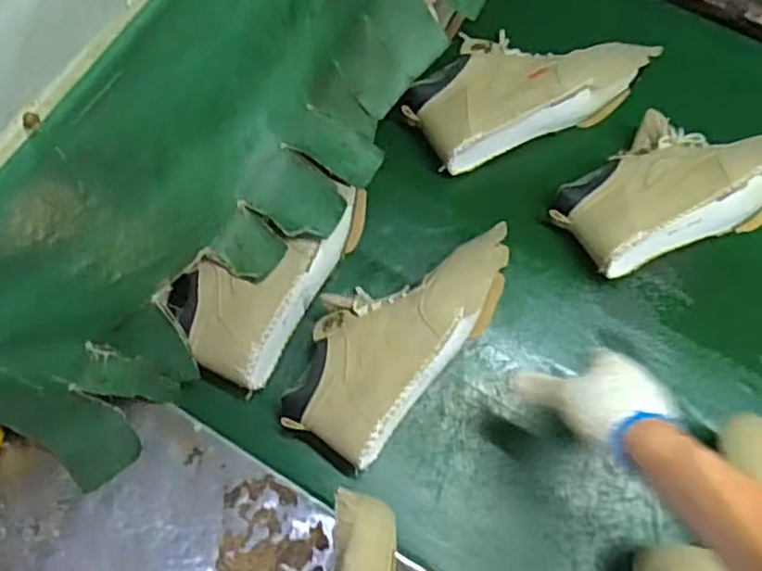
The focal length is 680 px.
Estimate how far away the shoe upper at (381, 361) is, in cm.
74.8
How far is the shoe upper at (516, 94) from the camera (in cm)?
83.0
